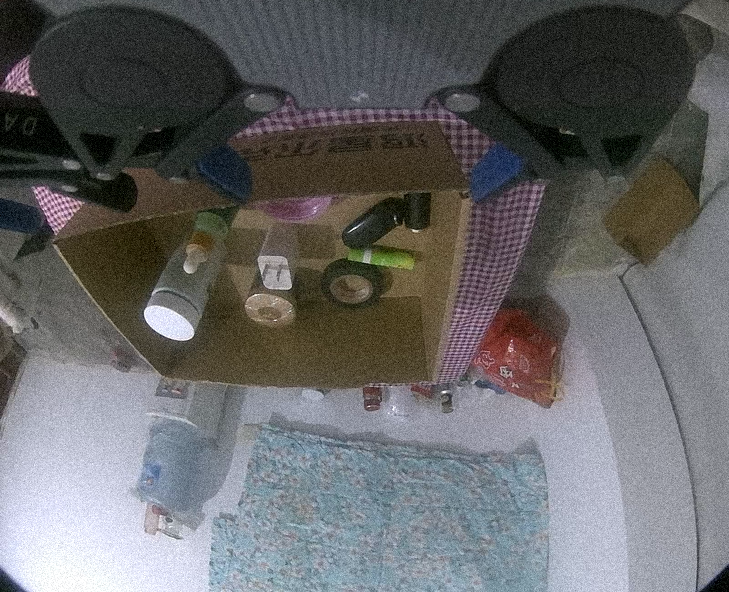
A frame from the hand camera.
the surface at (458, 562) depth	92 centimetres
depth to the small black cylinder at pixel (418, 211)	29 centimetres
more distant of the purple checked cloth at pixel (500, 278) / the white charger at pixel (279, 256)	the purple checked cloth
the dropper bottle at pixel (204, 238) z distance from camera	26 centimetres
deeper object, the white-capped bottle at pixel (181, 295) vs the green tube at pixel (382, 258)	the green tube
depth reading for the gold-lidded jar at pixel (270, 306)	36 centimetres
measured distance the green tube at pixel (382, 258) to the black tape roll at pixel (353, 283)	5 centimetres
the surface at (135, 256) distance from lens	31 centimetres
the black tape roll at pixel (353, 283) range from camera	38 centimetres
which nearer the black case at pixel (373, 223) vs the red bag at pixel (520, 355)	the black case
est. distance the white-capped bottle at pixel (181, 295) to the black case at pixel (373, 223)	18 centimetres
